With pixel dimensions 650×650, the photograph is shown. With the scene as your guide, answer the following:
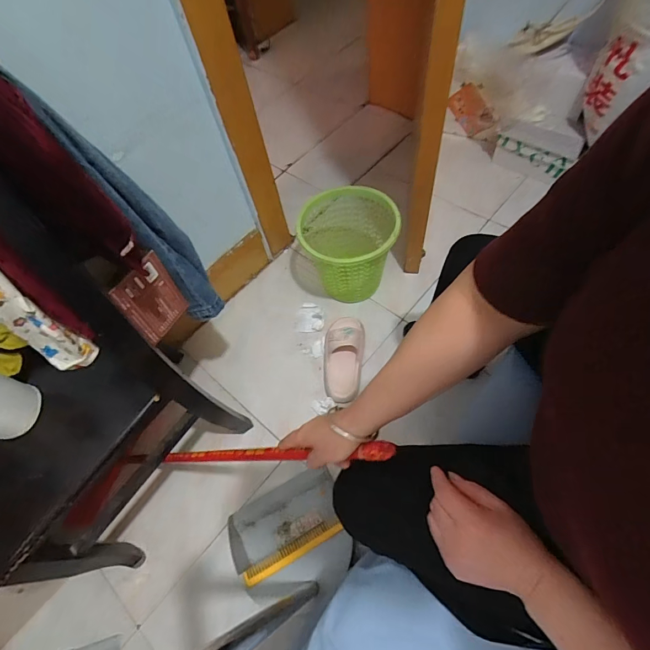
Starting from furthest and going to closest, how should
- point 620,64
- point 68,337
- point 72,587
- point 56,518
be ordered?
point 620,64 → point 72,587 → point 56,518 → point 68,337

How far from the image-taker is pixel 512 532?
354 mm

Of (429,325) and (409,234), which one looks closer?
(429,325)

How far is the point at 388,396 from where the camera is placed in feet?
1.376

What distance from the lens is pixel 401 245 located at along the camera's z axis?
121.8 centimetres

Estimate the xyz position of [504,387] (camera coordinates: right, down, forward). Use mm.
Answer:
(271, 95, 566)

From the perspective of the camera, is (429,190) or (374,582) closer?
(374,582)

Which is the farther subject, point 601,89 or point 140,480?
point 601,89

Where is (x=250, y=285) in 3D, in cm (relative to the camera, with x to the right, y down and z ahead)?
(-26.1, -13.8, 130.4)

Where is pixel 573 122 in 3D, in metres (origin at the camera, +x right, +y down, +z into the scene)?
(0.870, -0.709, 1.311)

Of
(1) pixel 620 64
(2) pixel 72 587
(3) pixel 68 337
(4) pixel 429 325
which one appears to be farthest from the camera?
(1) pixel 620 64

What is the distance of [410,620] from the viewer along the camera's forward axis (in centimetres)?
46.1

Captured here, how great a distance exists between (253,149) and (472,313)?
1.026 meters

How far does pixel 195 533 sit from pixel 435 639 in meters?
0.695

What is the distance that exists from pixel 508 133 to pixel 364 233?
78.4 cm

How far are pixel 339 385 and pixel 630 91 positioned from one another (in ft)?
3.822

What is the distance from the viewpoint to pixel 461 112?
178.3 cm

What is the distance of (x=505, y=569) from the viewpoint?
1.161 ft

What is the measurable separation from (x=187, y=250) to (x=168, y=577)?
79.2 centimetres

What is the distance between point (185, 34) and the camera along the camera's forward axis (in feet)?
2.545

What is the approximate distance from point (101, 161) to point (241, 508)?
81.5 centimetres

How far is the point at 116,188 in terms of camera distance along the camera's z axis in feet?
1.786

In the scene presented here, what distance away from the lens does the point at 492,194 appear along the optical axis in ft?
4.935
